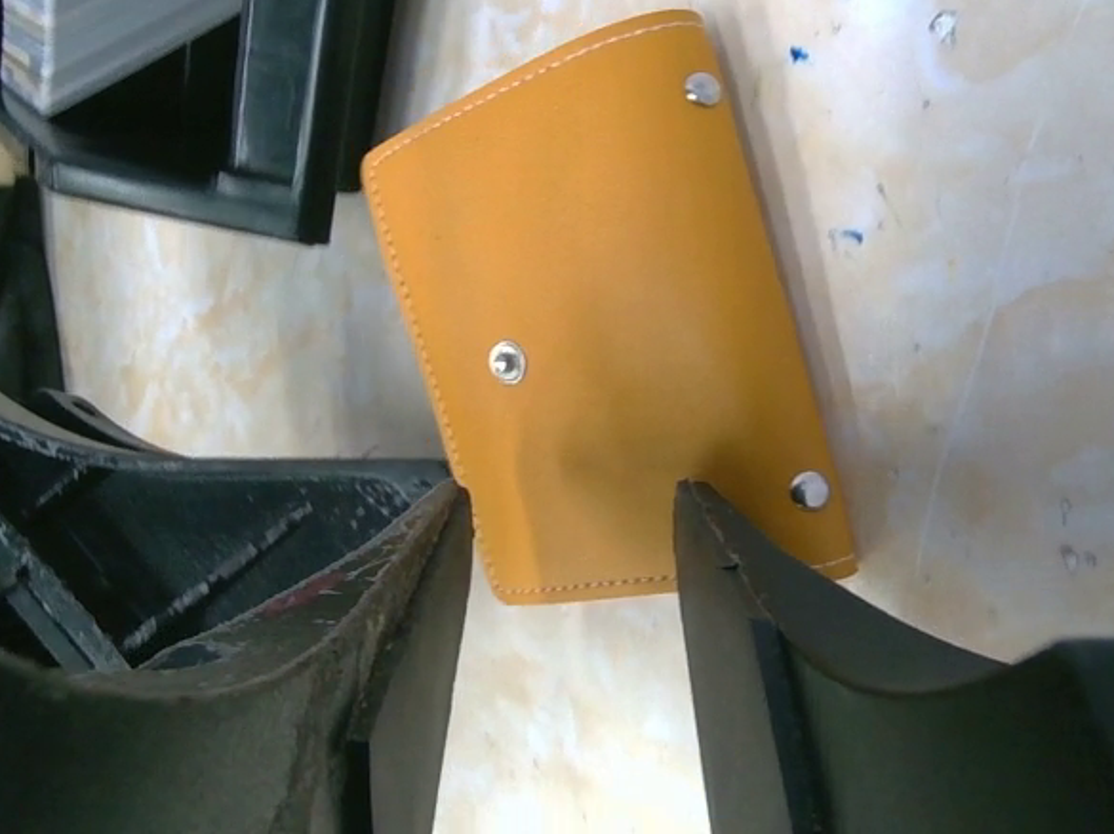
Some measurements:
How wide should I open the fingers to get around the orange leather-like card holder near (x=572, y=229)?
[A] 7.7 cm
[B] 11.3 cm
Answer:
A
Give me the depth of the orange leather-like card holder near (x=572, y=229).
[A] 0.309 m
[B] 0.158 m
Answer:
B
